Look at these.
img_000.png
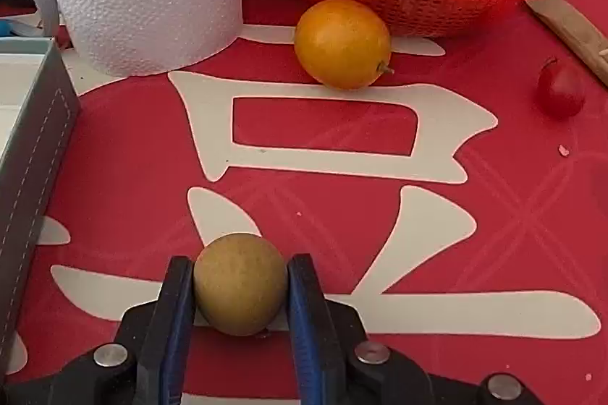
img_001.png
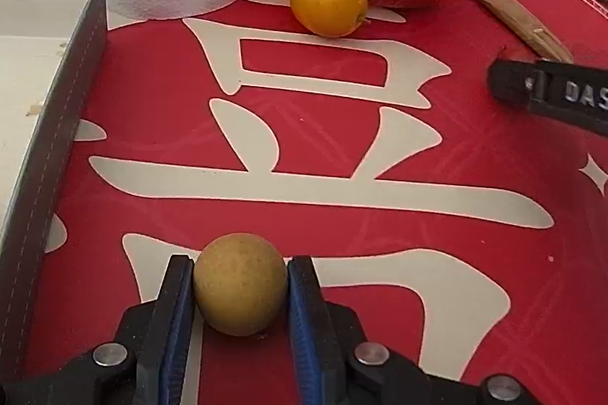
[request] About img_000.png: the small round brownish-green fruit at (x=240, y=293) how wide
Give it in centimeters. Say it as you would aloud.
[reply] Two centimetres.
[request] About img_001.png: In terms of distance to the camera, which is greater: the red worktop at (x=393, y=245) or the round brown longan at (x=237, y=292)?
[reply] The red worktop.
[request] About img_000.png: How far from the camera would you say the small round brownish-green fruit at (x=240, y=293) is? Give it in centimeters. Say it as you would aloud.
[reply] Ten centimetres.
